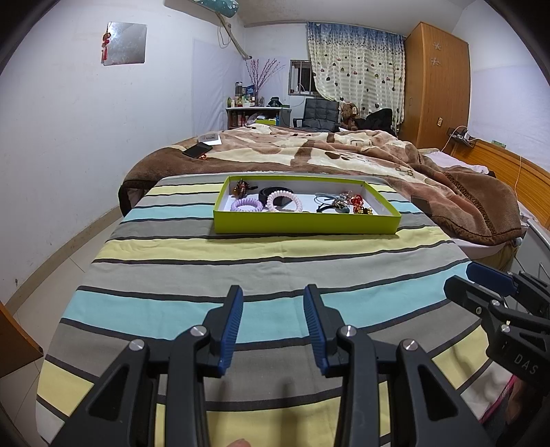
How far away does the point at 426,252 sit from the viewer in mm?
259

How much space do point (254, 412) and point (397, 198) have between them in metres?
0.480

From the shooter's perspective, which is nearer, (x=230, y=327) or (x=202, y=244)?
(x=230, y=327)

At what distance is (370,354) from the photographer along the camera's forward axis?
0.062 m

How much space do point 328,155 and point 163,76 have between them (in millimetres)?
1590

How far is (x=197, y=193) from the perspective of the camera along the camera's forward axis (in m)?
0.395

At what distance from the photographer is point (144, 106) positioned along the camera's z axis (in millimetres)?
1215

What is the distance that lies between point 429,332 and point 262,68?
3.203 meters

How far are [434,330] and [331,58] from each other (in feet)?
9.775

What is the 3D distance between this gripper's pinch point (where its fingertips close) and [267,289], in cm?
7.7

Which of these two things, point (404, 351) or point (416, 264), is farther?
point (416, 264)

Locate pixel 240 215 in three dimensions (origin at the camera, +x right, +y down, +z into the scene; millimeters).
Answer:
(-40, -26, 268)

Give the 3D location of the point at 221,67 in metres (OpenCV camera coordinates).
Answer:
(-0.614, -2.028, 1.895)

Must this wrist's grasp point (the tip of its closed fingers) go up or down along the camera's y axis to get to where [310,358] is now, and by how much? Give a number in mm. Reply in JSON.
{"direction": "down", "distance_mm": 60}

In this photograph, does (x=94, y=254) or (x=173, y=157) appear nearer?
(x=173, y=157)

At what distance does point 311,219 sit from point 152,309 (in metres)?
0.217

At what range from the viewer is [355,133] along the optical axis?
136.0 centimetres

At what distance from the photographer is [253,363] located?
0.139 metres

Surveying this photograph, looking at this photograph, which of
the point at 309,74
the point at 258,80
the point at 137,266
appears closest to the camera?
the point at 137,266

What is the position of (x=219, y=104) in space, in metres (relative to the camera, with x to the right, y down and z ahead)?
(-0.640, -1.602, 2.153)

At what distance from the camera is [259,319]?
0.576 feet

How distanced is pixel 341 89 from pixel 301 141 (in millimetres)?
1794

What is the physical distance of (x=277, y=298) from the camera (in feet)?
0.641

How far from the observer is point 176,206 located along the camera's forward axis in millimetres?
346

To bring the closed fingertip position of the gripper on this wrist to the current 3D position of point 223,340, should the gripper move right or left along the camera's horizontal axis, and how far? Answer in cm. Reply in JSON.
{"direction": "left", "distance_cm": 1.9}

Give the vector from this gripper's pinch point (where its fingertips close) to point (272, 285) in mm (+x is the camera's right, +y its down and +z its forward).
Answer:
(0, 15, 79)

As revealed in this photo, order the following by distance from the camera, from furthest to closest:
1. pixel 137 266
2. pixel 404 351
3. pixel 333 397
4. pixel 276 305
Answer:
pixel 137 266, pixel 276 305, pixel 333 397, pixel 404 351
